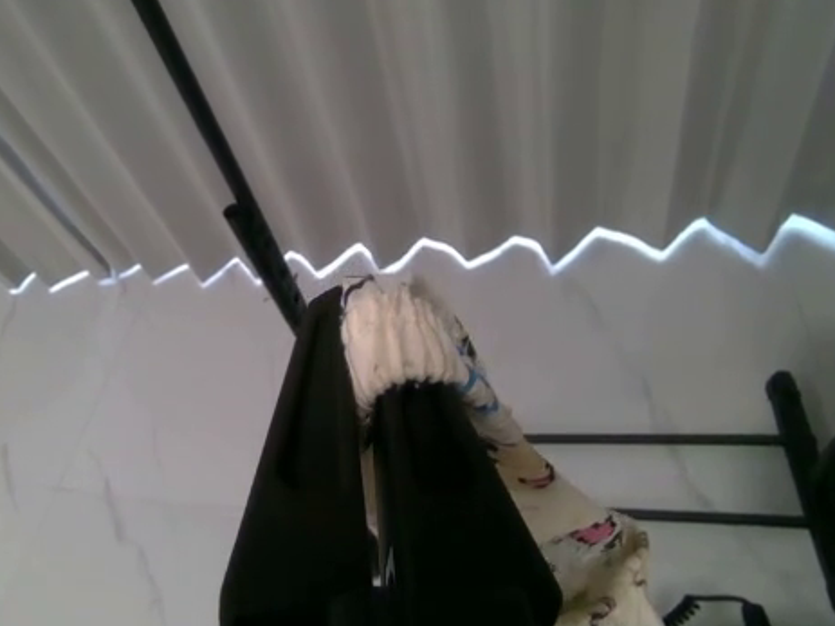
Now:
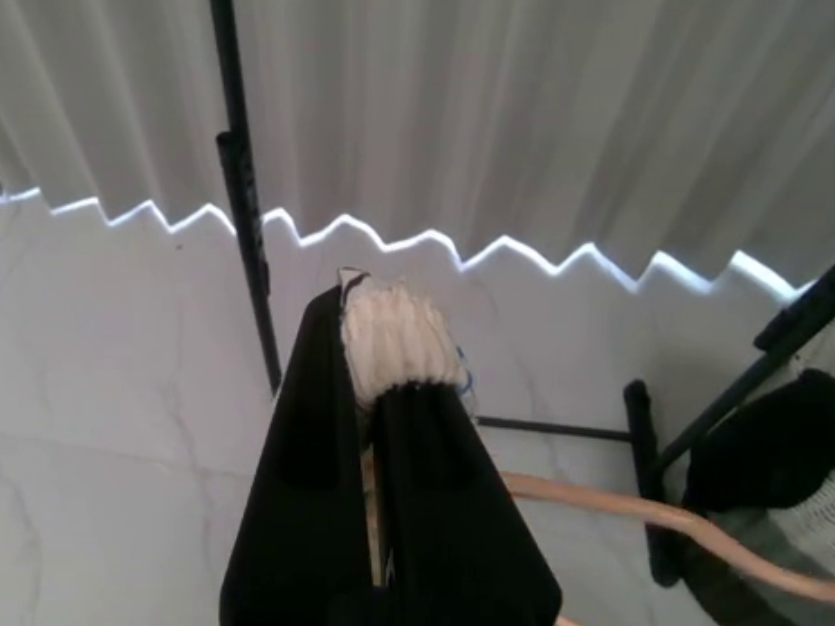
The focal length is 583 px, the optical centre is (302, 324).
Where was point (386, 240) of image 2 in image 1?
[468, 256]
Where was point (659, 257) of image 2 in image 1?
[792, 221]
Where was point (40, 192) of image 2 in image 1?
[141, 267]
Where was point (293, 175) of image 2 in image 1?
[357, 211]
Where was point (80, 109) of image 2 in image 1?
[156, 190]
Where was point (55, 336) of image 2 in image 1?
[163, 399]
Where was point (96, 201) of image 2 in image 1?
[187, 267]
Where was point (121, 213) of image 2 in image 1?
[212, 274]
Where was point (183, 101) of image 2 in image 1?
[242, 164]
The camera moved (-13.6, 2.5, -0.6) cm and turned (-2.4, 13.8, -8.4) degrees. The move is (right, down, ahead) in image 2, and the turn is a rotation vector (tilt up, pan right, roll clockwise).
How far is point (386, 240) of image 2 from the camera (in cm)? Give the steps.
Match in image 1: (468, 256)
Lens distortion: small
With the camera's turn undone = (468, 256) rotated by (2.4, -13.8, 8.4) degrees = (334, 248)
Parallax in x = 334 − 386 = -52 px
Pixels from centre = 334 − 302 = 32 px
Depth = (focal length × move right − pixels from centre × move ahead) / parallax = (583 × (-13.6) − 32 × (-0.6)) / (-52) = (-7928.8 − (-19.2)) / (-52) = -7909.6 / (-52) = 152.1 cm
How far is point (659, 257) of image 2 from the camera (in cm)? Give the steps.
Match in image 1: (792, 221)
Lens distortion: too large to triangulate
Estimated depth ≈ 142.8 cm
